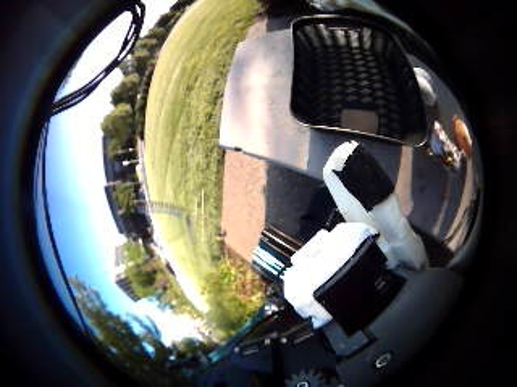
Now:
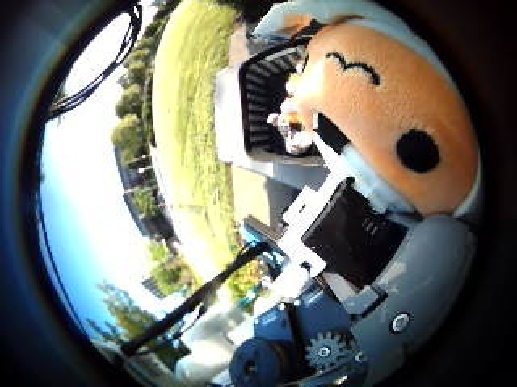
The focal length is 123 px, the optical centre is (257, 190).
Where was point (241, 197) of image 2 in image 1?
[231, 201]
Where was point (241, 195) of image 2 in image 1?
[231, 199]
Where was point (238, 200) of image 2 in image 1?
[227, 205]
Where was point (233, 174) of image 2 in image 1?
[225, 174]
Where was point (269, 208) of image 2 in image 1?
[265, 216]
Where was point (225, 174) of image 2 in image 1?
[215, 174]
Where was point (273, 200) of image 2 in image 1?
[272, 207]
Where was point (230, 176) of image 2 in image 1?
[221, 176]
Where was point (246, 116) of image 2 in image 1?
[294, 65]
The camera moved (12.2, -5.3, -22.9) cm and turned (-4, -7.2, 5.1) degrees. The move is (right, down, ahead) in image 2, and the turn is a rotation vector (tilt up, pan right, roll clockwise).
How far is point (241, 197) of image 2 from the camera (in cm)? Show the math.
Same point in image 1: (231, 201)
Lens distortion: small
Without the rotation = (231, 201) rotated by (4, 7.2, -5.1) degrees = (248, 194)
Shift in x = 248 - 241 = 7 px, too small to triangulate
Estimated depth ≈ 183.6 cm
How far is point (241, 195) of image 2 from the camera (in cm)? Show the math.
Same point in image 1: (231, 199)
Lens distortion: small
Without the rotation = (231, 199) rotated by (4, 7.2, -5.1) degrees = (247, 192)
Shift in x = 247 - 241 = 6 px, too small to triangulate
Estimated depth ≈ 182.3 cm
